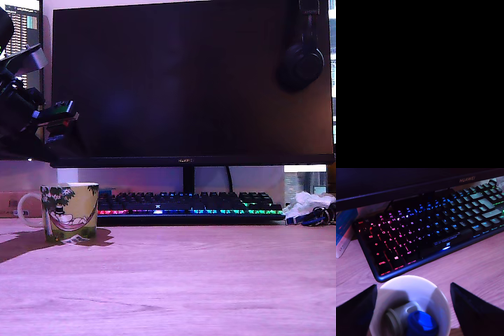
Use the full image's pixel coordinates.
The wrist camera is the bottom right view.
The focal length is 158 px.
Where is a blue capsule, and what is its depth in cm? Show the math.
Pixel: (421, 323)
Endpoints: (407, 323), (436, 323)
Span in the image = 436 - 407 = 29 px
Physical span: about 3.4 cm
Depth = focal length * physical span / span in the image = 158 * 3.4 / 29 = 18.5 cm
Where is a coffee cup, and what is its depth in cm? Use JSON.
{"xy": [440, 302], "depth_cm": 17.3}
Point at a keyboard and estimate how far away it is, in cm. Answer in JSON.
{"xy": [440, 227], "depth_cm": 29.4}
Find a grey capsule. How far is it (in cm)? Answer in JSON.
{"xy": [397, 314], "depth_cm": 19.5}
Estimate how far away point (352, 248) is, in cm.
30.9
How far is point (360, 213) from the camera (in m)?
0.330
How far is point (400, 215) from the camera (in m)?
0.304
